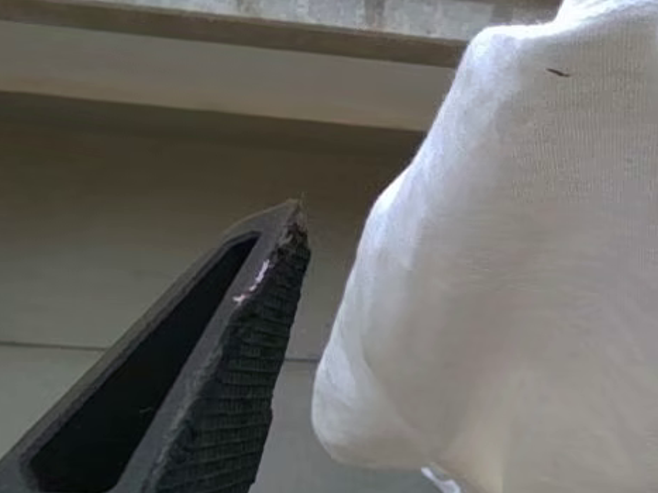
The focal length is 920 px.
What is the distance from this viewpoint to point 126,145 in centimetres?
119.3

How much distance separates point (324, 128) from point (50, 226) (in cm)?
33.4

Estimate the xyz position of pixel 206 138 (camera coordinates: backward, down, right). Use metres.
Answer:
(-1.172, -0.129, -0.139)

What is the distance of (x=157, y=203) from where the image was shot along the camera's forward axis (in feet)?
3.812

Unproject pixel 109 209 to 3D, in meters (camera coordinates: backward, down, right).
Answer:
(-1.162, -0.043, -0.246)

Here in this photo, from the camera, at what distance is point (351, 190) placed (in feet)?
3.770

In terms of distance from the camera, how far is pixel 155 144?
119.1cm

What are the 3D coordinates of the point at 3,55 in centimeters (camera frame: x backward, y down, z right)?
(-104.6, -19.5, -32.0)

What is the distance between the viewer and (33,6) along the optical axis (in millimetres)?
923

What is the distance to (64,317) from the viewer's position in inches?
43.92

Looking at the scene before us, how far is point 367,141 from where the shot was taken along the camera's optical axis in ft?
3.660

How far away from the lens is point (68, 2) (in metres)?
0.911

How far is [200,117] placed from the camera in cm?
111.5
